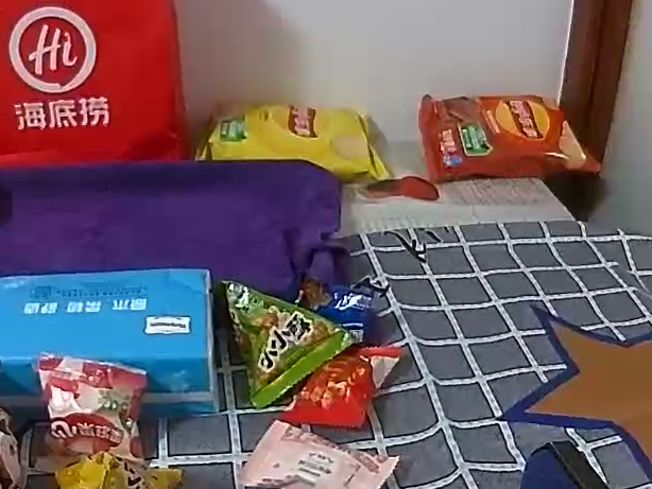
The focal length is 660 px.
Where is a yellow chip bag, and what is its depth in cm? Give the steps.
Location: (335, 139)
Endpoints: (213, 124), (375, 149)
Size in the image = √((375 − 213)² + (149 − 124)²) = 164 px
Physical size ≈ 16.7 cm
Depth = focal length × physical size / size in the image = 660 × 16.7 / 164 = 67.2 cm
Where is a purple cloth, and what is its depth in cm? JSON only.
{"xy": [258, 225], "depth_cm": 57.0}
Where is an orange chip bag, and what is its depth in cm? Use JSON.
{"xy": [505, 134], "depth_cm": 65.8}
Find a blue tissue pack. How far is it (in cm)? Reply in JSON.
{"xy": [152, 320], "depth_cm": 38.4}
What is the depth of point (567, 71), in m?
0.701
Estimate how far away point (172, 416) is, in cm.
39.1
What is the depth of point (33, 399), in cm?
37.4
